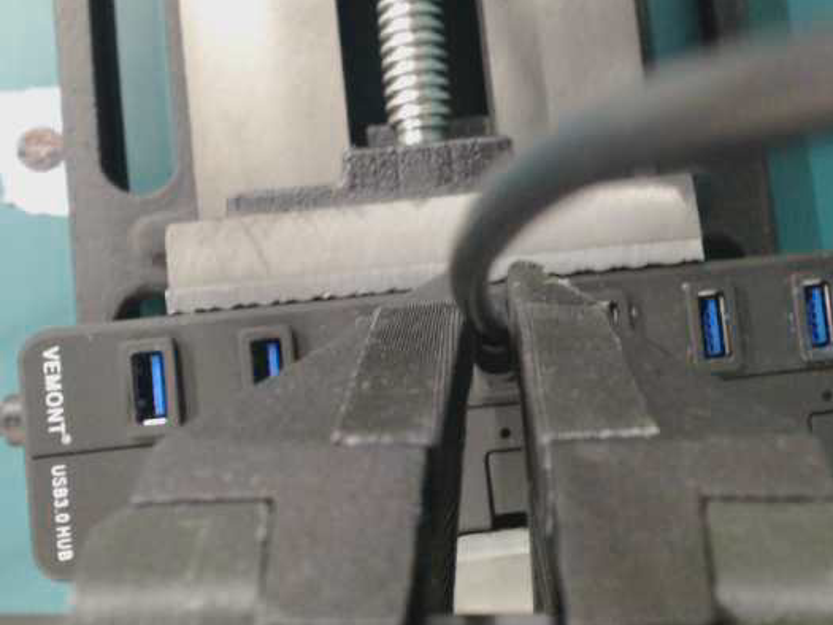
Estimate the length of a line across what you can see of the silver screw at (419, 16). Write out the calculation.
True size ≈ 1.3 cm
Edges: (379, 20), (442, 15)
Size in pixels = √((442 - 379)² + (20 - 15)²) = 63 px
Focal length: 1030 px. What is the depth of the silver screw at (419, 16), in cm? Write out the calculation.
Depth = focal length · true size / size in pixels = 1030 · 1.3 / 63 = 21.3 cm
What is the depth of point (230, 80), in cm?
21.3
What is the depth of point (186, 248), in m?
0.188
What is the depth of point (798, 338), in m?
0.197
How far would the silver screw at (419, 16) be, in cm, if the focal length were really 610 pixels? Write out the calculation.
Depth = focal length · true size / size in pixels = 610 · 1.3 / 63 = 12.6 cm
